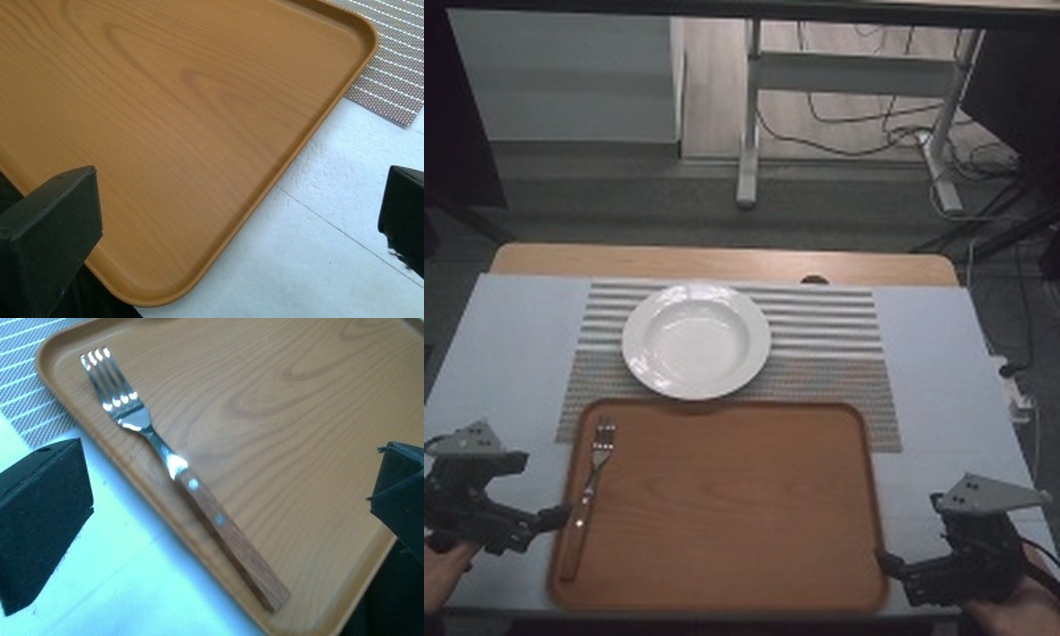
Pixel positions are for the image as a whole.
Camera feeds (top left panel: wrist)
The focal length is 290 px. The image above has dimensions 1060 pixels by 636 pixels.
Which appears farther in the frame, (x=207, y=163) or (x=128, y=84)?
(x=128, y=84)

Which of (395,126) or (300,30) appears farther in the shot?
(300,30)

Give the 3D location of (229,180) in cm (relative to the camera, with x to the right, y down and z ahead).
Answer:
(1.2, 1.4, 18.5)

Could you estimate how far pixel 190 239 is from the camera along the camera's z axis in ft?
0.560

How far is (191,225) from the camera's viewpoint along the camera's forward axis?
0.174m

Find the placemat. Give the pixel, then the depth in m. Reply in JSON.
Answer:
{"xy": [421, 53], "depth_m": 0.225}

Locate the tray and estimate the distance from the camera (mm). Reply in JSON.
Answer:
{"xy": [151, 99], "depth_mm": 221}

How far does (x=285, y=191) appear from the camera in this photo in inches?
7.20

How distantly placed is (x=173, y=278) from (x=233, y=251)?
3.8 cm

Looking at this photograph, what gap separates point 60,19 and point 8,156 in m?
0.150

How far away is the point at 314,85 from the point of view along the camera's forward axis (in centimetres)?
21.5

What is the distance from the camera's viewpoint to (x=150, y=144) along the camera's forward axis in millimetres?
203

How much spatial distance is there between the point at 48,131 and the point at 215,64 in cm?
13.8

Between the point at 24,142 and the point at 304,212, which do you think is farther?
the point at 24,142

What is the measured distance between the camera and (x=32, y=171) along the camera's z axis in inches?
7.91

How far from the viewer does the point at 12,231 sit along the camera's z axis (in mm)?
57

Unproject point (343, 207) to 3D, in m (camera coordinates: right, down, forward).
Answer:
(0.081, 0.030, 0.176)

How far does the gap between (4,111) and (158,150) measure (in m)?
0.135

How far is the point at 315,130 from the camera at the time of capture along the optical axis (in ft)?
0.630
